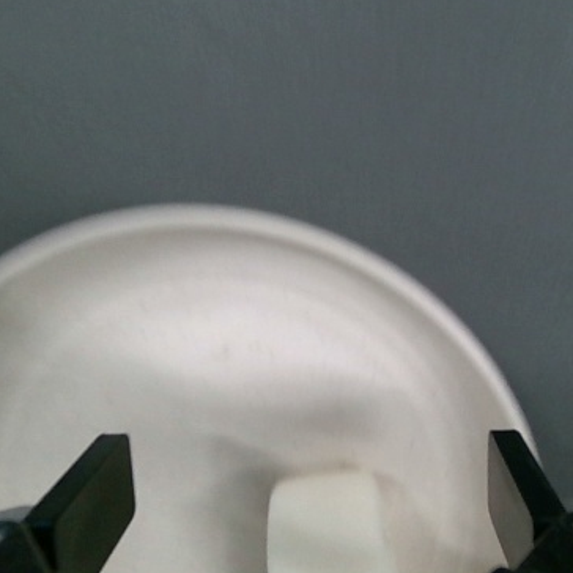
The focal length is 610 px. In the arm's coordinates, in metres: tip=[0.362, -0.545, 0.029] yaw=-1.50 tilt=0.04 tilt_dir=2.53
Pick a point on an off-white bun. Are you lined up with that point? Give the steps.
Off-white bun: at (331, 542)
Spot straight below the gripper: (320, 427)
Error right in the picture ~ 0.003 m
Error up in the picture ~ -0.026 m
Picture right, in the arm's axes = (cos(yaw), sin(yaw)) = (cos(-1.50), sin(-1.50)) = (0.071, -0.997)
Picture up, in the arm's axes = (-sin(yaw), cos(yaw)) = (0.997, 0.071)
Move = error right * picture right + error up * picture up = 0.003 * (0.071, -0.997) + (-0.026) * (0.997, 0.071) = (-0.026, -0.005) m
New position = tip + move = (0.362, -0.545) + (-0.026, -0.005) = (0.336, -0.550) m
Distance to move = sqrt((-0.026)**2 + (-0.005)**2) = 0.026 m
Lined up (within 0.02 m)? 0.026 >= 0.02, so no
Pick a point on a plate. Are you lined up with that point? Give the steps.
Plate: at (156, 329)
Spot straight below the gripper: (320, 427)
Error right in the picture ~ -0.051 m
Error up in the picture ~ 0.033 m
Picture right, in the arm's axes = (cos(yaw), sin(yaw)) = (cos(-1.50), sin(-1.50)) = (0.071, -0.997)
Picture up, in the arm's axes = (-sin(yaw), cos(yaw)) = (0.997, 0.071)
Move = error right * picture right + error up * picture up = -0.051 * (0.071, -0.997) + 0.033 * (0.997, 0.071) = (0.029, 0.053) m
New position = tip + move = (0.362, -0.545) + (0.029, 0.053) = (0.391, -0.492) m
Distance to move = sqrt(0.029**2 + 0.053**2) = 0.060 m
Lined up (within 0.02 m)? 0.060 >= 0.02, so no
